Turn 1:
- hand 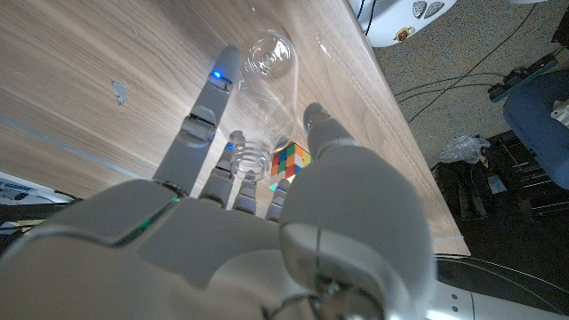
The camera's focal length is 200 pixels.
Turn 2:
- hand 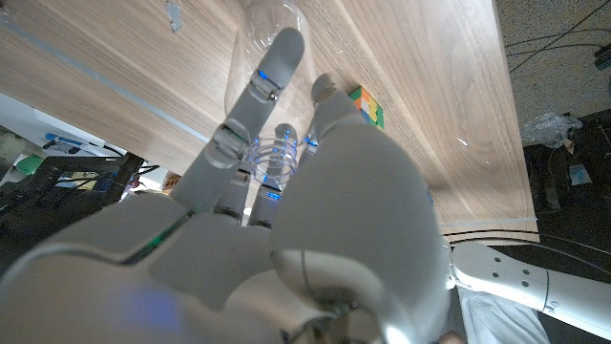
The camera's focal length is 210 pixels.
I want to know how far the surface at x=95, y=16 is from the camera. ~266 millimeters
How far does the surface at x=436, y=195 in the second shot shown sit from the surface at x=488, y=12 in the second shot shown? ~376 millimeters
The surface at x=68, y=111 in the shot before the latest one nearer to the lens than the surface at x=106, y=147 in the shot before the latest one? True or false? True
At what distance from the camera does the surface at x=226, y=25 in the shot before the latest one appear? ~192 millimeters
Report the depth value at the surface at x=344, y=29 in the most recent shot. ~231 millimeters
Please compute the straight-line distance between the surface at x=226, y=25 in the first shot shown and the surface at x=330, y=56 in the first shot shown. ~108 millimeters
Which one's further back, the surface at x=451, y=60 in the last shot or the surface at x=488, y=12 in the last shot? The surface at x=451, y=60 in the last shot
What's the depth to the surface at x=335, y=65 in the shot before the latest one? ~215 millimeters
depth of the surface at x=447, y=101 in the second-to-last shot ~1112 millimeters
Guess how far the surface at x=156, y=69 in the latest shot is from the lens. ~320 millimeters
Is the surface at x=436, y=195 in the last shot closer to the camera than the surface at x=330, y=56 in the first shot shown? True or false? False
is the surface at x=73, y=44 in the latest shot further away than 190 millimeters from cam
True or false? True
